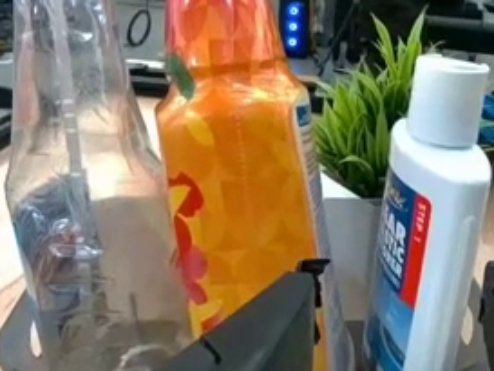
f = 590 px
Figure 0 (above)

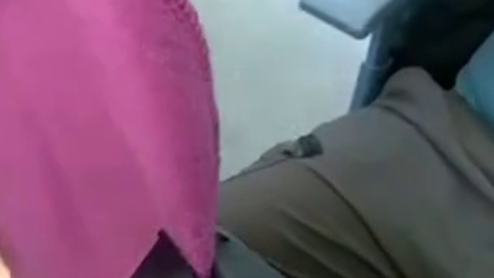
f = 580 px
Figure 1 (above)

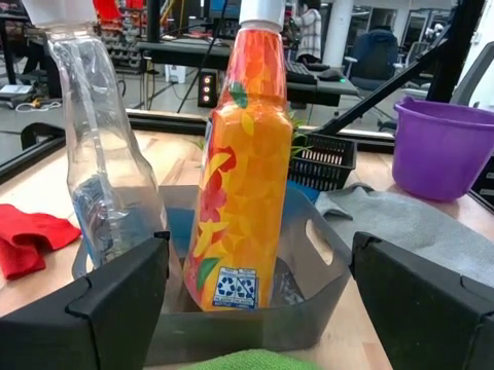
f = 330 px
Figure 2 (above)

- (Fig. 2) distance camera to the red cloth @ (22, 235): 30.5 centimetres.
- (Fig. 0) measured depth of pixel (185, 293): 25.5 centimetres.
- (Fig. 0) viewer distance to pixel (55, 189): 21.2 centimetres.
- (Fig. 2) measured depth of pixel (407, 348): 8.0 centimetres.
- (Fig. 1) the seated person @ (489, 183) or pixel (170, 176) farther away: The seated person @ (489, 183).
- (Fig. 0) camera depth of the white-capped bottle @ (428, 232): 20.1 centimetres.
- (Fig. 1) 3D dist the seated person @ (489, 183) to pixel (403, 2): 24.4 centimetres.
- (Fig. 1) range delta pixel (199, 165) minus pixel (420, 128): -63.6 centimetres.
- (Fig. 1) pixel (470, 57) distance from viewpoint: 88.9 centimetres.
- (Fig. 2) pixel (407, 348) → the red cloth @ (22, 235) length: 33.8 centimetres.
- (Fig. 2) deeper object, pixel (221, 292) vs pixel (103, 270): Pixel (221, 292).
